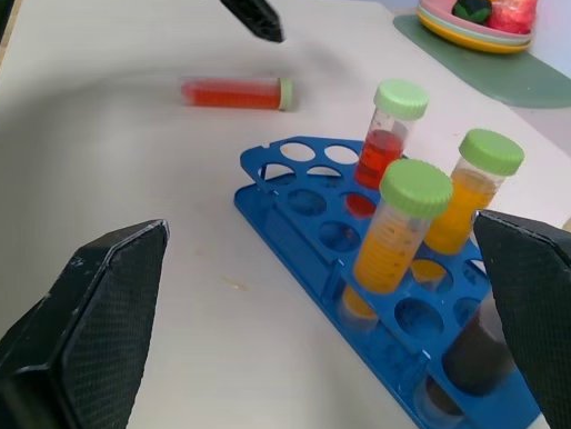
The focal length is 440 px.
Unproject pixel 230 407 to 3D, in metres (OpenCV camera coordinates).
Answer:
(-0.029, 0.100, 0.232)

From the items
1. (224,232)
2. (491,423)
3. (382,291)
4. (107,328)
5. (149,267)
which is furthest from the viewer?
(224,232)

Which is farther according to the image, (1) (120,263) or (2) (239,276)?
(2) (239,276)

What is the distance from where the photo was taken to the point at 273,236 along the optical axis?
1.022 feet

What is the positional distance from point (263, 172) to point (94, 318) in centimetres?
29.3

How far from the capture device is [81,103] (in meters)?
0.414

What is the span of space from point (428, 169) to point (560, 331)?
6.30 inches

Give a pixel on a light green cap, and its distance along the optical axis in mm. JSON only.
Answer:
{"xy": [402, 99], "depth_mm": 281}

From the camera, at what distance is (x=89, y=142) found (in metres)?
0.374

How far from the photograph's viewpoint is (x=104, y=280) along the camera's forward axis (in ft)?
0.227

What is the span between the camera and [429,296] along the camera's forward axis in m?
0.256

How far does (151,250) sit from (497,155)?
0.727 ft

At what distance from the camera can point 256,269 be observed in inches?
11.96

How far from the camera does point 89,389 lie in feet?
0.206

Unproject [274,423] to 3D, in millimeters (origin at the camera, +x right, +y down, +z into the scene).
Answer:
(-5, 108, 229)

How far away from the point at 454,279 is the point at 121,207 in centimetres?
23.6

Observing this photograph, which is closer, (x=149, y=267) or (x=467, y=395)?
(x=149, y=267)

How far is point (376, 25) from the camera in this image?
2.405ft
